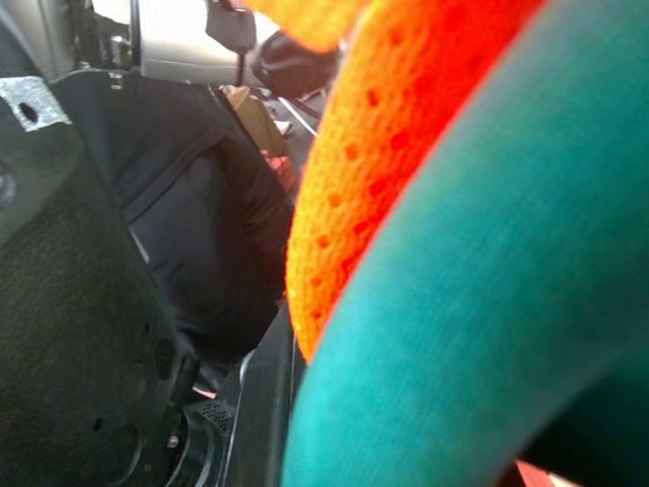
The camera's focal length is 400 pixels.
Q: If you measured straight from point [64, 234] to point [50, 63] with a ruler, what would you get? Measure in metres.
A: 0.121
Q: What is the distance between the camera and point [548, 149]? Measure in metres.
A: 0.046
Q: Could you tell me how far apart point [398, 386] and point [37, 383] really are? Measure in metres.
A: 0.172
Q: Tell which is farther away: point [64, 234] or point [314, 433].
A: point [64, 234]
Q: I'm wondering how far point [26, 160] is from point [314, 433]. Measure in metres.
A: 0.173
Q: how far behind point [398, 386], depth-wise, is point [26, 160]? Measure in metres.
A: 0.112
